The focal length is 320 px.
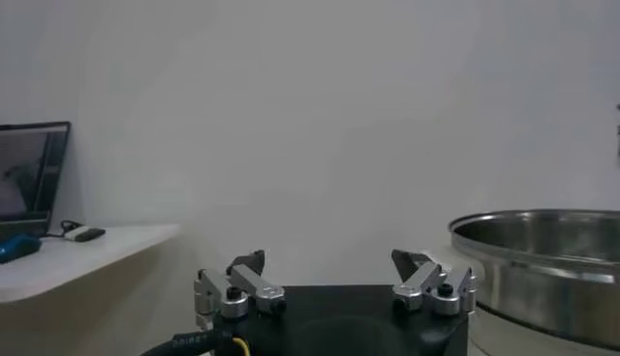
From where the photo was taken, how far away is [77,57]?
25.95 inches

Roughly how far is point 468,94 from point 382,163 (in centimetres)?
21.9

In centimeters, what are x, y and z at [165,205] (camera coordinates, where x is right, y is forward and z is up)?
(-31.1, 66.7, -5.2)

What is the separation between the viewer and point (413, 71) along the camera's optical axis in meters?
0.630

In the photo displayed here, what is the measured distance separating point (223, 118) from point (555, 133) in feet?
2.191

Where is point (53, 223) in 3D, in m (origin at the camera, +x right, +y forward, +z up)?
(-0.561, 0.681, -0.093)

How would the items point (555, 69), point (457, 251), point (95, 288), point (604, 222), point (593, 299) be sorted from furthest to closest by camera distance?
point (95, 288) → point (555, 69) → point (604, 222) → point (457, 251) → point (593, 299)

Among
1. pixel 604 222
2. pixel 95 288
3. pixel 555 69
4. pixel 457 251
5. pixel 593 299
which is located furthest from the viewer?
pixel 95 288

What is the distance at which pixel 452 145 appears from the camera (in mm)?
636

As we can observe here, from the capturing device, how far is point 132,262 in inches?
26.69

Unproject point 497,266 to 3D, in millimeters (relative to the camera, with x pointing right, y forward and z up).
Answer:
(186, 318, -86)

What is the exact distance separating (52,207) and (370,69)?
2.280 feet

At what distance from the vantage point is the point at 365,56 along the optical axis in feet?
2.074

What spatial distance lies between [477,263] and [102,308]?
75.0 cm

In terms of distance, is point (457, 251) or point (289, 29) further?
point (289, 29)

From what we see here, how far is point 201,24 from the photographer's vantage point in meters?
0.643

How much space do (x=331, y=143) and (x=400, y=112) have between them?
0.494ft

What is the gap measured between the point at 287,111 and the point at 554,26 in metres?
0.548

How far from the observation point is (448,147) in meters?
0.636

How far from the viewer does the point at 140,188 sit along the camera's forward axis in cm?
66.7

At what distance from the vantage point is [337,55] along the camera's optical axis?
2.082 ft
